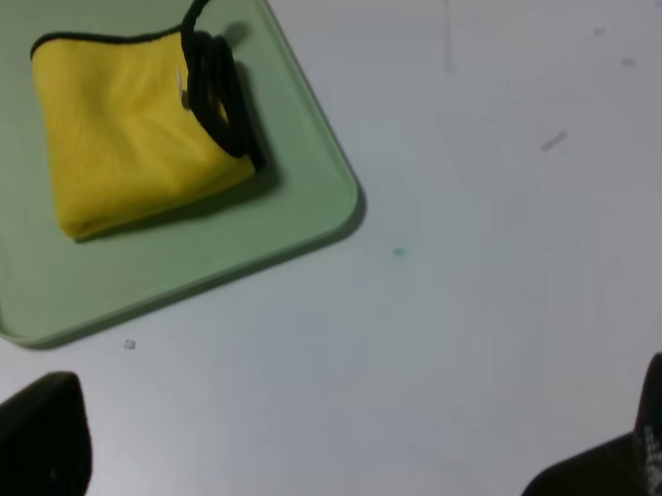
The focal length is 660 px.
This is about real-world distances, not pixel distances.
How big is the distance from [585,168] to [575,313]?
4.57 inches

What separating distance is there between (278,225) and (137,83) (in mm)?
150

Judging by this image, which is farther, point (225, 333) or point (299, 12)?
point (299, 12)

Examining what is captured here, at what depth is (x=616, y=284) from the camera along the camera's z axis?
1.481 ft

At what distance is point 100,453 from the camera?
0.414 metres

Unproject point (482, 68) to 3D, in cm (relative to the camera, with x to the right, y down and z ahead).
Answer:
(12.1, -14.4, 53.8)

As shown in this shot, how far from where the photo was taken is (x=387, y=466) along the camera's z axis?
40.4 centimetres

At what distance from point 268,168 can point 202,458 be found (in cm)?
21.3

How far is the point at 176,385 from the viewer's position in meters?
0.432

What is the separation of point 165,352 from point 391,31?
319mm

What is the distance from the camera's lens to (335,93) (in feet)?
1.749

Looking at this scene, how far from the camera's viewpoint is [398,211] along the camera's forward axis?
1.585ft

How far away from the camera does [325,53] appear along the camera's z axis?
1.810 ft

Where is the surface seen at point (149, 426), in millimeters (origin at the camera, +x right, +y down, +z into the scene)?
(-114, 112, 421)

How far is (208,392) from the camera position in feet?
1.407

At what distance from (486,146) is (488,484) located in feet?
0.797

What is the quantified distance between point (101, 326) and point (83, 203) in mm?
85

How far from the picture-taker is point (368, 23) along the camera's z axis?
0.564m

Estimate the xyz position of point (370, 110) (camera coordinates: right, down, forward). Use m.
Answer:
(0.031, -0.109, 0.524)

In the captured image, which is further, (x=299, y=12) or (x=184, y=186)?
(x=299, y=12)
